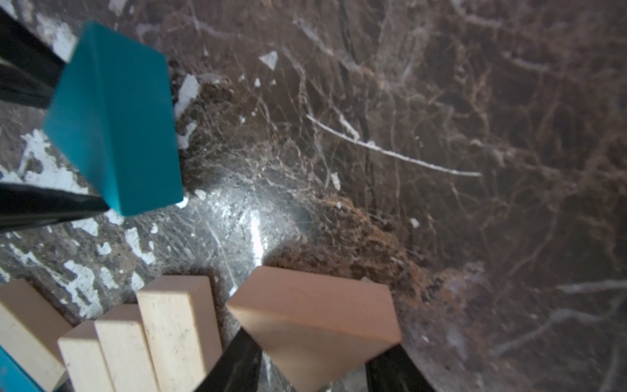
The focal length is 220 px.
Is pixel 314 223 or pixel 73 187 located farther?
pixel 73 187

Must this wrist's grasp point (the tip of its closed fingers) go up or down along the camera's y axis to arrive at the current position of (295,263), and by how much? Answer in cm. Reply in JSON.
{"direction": "up", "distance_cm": 2.3}

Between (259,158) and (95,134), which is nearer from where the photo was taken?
(95,134)

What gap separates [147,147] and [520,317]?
0.15 m

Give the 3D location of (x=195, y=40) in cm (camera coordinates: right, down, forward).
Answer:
(-4.7, -5.9, 8.9)

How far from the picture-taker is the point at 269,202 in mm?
96

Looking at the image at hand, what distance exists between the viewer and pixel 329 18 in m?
0.08

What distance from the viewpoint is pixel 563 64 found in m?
0.07

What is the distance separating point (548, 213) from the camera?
0.08m

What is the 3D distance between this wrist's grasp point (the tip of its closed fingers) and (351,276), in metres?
0.03

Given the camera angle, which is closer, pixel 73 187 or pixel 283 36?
pixel 283 36

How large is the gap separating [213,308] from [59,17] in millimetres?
143

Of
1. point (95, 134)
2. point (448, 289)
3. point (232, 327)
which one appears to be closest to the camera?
point (95, 134)

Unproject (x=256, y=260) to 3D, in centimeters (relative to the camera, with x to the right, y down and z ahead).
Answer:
(-2.6, 2.8, 10.3)

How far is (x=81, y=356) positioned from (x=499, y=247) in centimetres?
20.6

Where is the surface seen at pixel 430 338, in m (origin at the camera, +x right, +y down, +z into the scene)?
(0.051, 0.056, 0.094)

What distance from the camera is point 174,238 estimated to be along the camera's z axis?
10.9 centimetres

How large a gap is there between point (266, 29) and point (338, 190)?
0.06m

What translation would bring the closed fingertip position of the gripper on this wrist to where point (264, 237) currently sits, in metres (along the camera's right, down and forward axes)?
(-0.022, -0.033, 0.004)

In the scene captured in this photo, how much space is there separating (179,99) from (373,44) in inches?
3.22

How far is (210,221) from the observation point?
10.3 cm

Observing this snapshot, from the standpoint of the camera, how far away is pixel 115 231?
11.5 centimetres

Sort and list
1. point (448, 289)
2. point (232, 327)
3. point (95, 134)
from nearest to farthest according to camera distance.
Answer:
1. point (95, 134)
2. point (448, 289)
3. point (232, 327)

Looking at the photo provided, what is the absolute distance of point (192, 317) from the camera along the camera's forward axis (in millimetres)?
98

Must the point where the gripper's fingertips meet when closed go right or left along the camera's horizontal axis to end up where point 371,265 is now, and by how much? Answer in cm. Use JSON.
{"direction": "right", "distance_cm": 2.5}

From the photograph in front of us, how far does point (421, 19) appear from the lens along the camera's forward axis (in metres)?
0.07

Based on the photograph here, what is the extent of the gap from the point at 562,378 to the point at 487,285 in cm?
4.6
